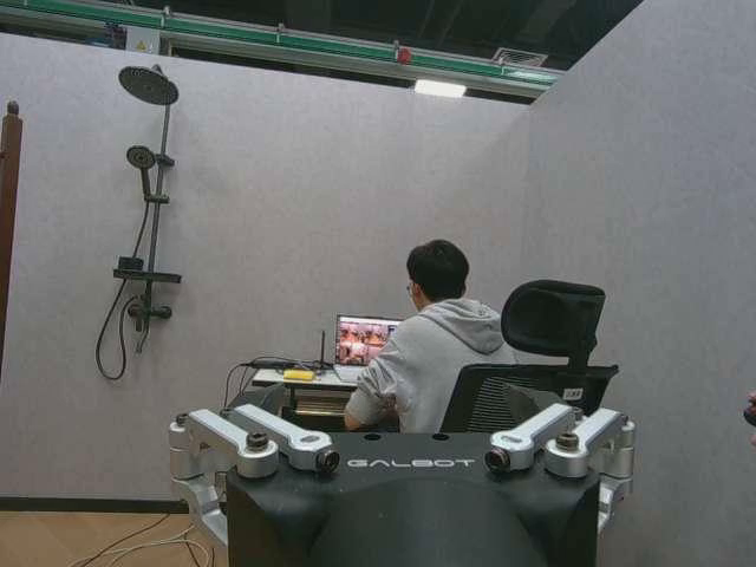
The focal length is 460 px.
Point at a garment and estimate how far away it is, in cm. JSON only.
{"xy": [455, 333], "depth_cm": 125.8}
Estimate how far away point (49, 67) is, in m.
2.125
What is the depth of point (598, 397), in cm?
109.7
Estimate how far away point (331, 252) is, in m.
2.257
